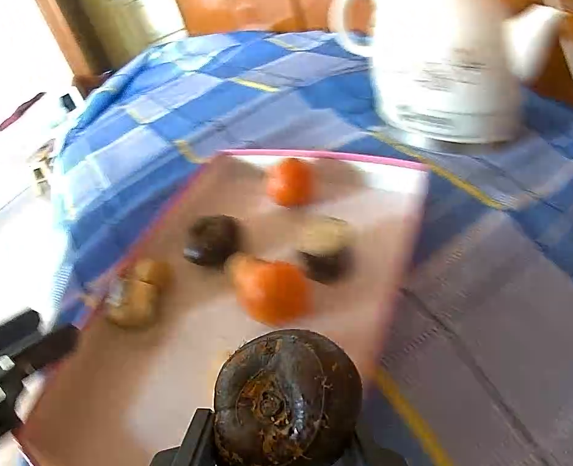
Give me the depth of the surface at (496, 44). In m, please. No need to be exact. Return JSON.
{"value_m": 0.25}
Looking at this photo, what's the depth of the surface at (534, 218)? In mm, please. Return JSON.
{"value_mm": 243}
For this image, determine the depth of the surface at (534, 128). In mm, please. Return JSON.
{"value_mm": 338}
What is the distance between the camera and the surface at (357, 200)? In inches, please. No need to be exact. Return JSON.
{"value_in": 11}
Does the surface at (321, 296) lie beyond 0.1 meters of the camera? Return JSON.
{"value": true}
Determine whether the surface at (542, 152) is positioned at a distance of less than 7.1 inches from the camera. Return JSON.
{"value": false}
